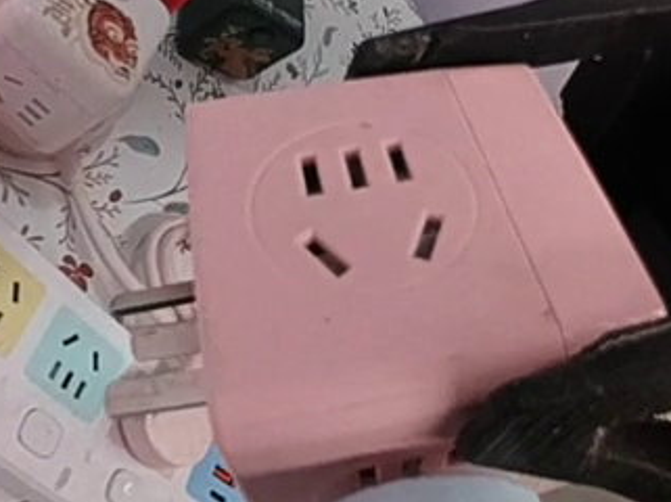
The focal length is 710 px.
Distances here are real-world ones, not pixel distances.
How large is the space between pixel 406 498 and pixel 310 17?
1.559 feet

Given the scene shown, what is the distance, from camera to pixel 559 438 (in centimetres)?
8.1

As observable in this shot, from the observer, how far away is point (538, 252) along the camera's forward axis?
90 millimetres

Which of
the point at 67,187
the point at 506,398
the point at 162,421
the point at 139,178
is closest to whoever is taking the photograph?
the point at 506,398

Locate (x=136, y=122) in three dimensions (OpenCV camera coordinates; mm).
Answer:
(-104, -65, 356)

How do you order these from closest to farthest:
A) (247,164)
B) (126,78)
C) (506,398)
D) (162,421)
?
(506,398) → (247,164) → (126,78) → (162,421)

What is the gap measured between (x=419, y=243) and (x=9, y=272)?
204mm

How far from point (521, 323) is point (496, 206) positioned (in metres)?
0.019

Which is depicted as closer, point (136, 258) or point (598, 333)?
point (598, 333)

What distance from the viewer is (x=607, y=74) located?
0.137 metres

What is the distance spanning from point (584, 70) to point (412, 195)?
6.9 centimetres

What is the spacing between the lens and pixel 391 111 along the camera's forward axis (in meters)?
0.108

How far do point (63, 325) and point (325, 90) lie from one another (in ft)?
0.619

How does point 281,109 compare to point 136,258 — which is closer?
point 281,109

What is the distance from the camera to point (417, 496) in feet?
0.268

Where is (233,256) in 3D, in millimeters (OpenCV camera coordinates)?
(-13, 1, 92)

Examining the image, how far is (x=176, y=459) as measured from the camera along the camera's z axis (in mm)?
263

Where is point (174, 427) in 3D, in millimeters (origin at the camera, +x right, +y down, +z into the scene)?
(-63, 68, 267)

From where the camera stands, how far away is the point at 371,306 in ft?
0.284

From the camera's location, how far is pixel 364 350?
0.272 ft

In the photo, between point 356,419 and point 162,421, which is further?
point 162,421

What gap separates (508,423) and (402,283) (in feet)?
0.073

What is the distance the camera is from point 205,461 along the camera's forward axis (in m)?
0.292
